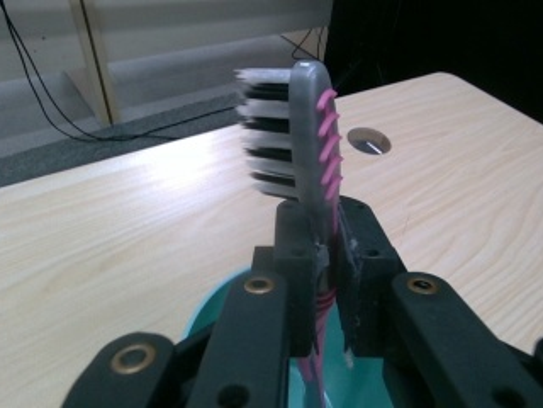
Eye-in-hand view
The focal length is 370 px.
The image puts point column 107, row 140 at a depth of 135.9 cm.
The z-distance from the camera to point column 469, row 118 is 46.1 cm.
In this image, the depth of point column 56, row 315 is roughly 23.4 cm.
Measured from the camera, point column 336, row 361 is 18.4 cm away.
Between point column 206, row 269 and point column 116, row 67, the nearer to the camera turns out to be point column 206, row 269.
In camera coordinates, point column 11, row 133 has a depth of 131.3 cm.
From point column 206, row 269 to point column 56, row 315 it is 9.6 cm.
